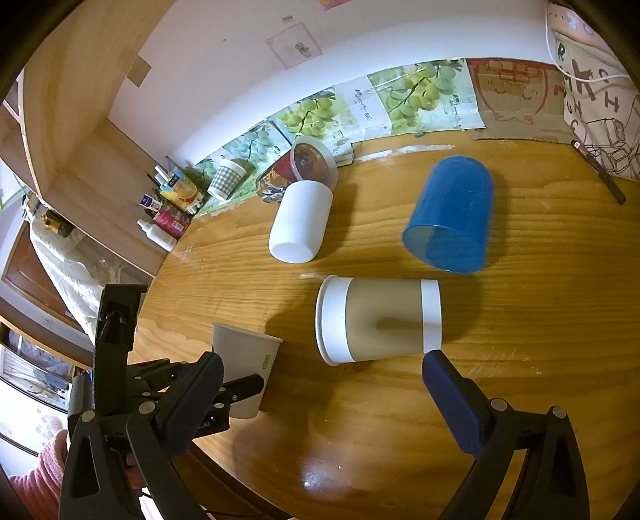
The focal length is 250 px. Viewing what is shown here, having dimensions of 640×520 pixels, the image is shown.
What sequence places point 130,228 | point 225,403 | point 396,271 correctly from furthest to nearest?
1. point 130,228
2. point 396,271
3. point 225,403

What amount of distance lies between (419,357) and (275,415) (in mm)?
154

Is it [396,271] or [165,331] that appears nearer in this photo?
[396,271]

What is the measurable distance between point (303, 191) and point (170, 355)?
367 millimetres

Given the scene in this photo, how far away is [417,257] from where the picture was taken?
0.684ft

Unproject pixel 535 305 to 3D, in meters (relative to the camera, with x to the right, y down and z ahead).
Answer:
(0.174, 0.018, 0.148)

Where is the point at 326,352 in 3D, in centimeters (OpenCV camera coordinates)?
(0.2, 4.8, 17.0)

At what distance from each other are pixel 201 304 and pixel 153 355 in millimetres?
189

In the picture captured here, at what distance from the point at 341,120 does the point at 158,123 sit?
46.9 centimetres

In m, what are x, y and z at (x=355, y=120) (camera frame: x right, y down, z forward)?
(0.056, -0.289, 0.367)

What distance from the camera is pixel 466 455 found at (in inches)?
5.02

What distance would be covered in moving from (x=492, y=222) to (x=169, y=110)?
2.161 ft

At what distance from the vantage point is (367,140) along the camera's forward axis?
1.200ft

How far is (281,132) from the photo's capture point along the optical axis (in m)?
0.427

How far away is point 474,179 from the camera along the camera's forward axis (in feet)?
0.554

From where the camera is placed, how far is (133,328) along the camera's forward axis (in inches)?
4.52

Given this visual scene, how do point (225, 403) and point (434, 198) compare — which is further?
point (434, 198)

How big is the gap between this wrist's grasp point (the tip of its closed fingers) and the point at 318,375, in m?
0.107

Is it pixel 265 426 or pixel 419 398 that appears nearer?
pixel 419 398

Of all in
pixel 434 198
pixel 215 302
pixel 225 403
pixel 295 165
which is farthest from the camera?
pixel 215 302

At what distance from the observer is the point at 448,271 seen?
204 millimetres

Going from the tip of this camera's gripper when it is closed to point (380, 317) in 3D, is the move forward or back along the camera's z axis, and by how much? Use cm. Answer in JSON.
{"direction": "forward", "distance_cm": 2.8}

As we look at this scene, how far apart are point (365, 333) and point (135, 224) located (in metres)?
0.705

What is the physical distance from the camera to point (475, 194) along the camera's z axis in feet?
0.538

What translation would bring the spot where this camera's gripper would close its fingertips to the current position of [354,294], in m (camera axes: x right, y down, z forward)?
(0.020, -0.029, 0.039)

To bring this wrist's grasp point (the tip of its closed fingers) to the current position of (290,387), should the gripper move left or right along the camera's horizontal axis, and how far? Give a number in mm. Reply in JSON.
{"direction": "left", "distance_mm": 35}

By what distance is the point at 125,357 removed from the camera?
10.9 cm
